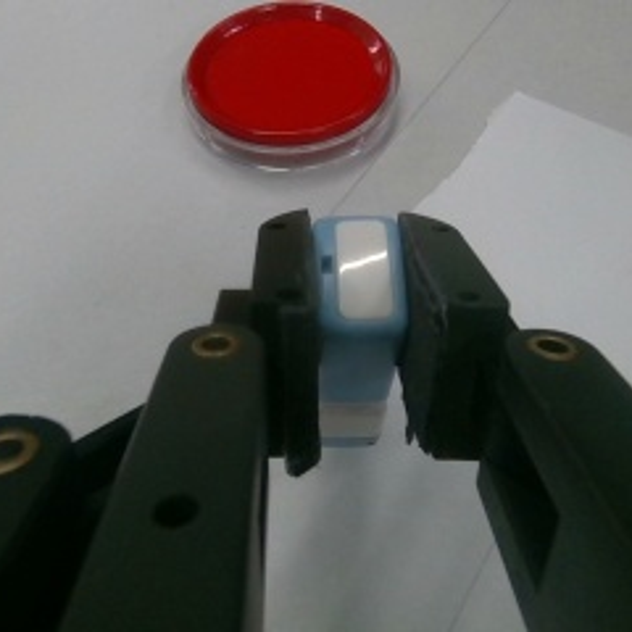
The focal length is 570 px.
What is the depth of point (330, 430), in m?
0.127
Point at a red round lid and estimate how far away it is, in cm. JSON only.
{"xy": [290, 64], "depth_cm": 21.1}
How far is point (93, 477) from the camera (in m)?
0.071
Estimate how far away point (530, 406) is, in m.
0.070
